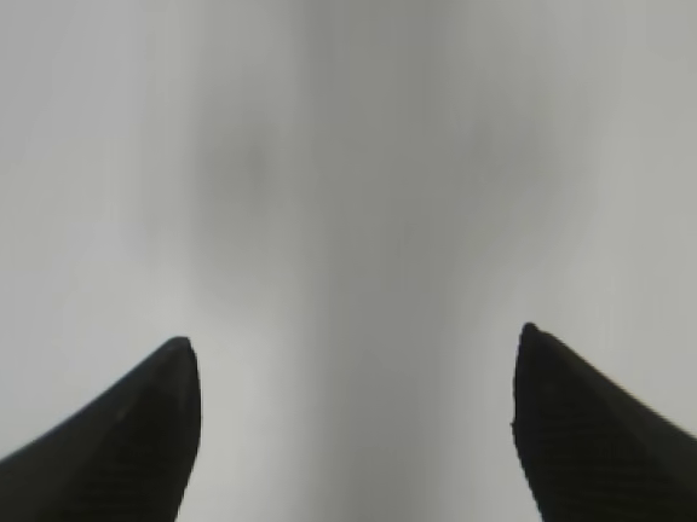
<question>Let me know the depth of the surface at (x=470, y=212).
A. 17.6 centimetres B. 9.1 centimetres</question>
<answer>A.</answer>
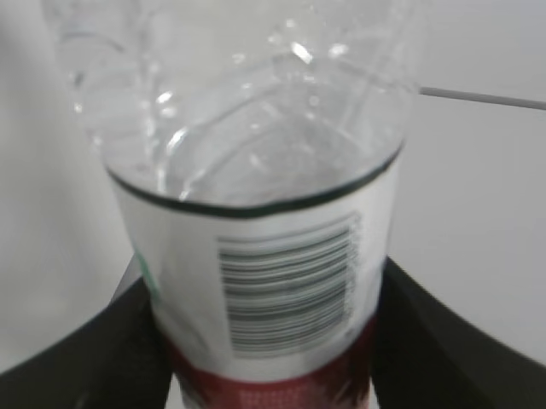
<question>Let me know the depth of the surface at (x=241, y=316).
A. 6.4 centimetres B. 3.7 centimetres</question>
<answer>A.</answer>
